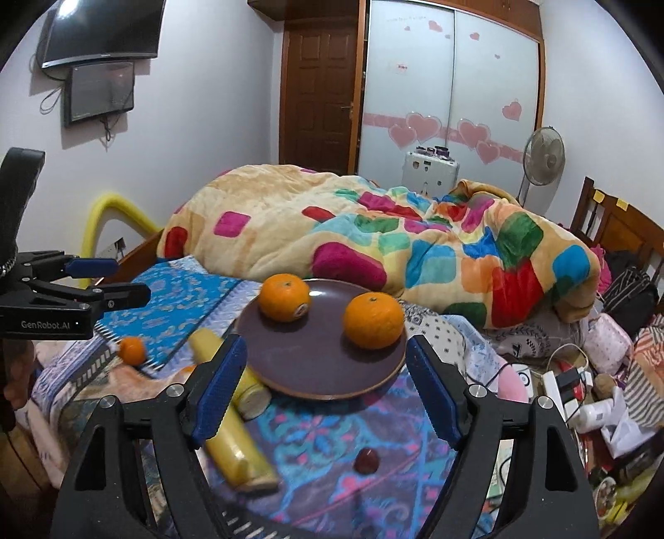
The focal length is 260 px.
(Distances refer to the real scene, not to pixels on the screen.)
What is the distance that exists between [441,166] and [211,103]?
1.713 meters

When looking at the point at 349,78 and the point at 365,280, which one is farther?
the point at 349,78

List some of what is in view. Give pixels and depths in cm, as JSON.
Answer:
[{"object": "small red fruit", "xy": [367, 461], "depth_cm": 16.7}, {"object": "brown plate", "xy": [298, 365], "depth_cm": 25.7}]

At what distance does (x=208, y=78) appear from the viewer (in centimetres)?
132.8

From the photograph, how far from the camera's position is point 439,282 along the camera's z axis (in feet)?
1.672

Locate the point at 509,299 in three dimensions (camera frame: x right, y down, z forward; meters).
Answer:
(0.407, 0.055, 0.456)

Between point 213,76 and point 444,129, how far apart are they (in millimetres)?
1812

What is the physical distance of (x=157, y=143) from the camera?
114.7cm

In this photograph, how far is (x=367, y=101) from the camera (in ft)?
5.439

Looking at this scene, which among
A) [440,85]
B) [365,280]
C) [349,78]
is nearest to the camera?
[365,280]

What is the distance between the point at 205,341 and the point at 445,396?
239mm

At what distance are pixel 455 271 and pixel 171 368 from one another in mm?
553

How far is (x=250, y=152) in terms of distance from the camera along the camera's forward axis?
2.239 meters

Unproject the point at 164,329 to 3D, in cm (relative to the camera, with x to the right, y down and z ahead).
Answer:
(-21.4, 7.2, 29.0)

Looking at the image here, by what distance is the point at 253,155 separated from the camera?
7.597ft

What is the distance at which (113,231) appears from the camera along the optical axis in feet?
3.313

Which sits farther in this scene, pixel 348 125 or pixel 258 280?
pixel 348 125

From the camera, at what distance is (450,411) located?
0.215 feet
